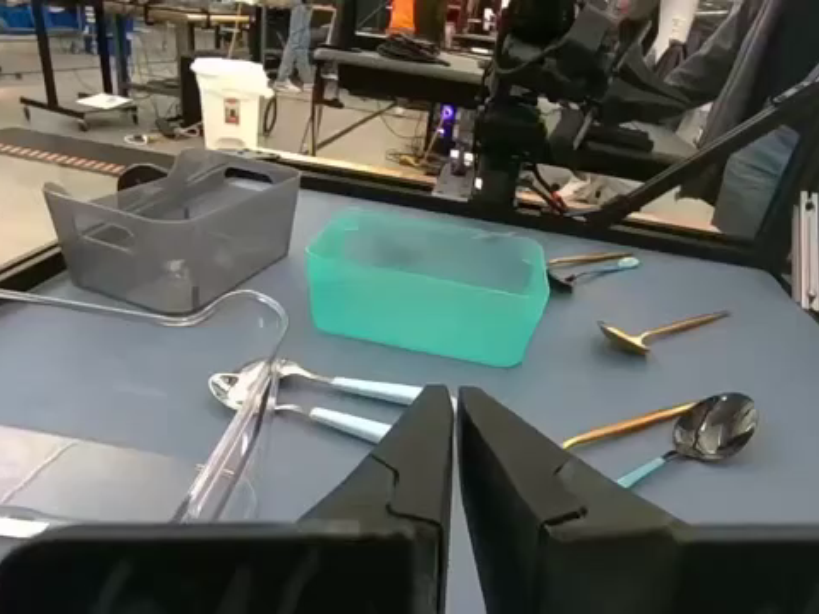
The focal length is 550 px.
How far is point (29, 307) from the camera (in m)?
0.417
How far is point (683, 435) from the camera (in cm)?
36.5
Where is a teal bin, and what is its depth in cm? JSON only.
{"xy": [425, 294], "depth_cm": 40.5}
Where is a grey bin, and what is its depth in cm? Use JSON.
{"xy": [178, 231], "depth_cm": 40.0}
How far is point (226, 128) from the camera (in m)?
3.828
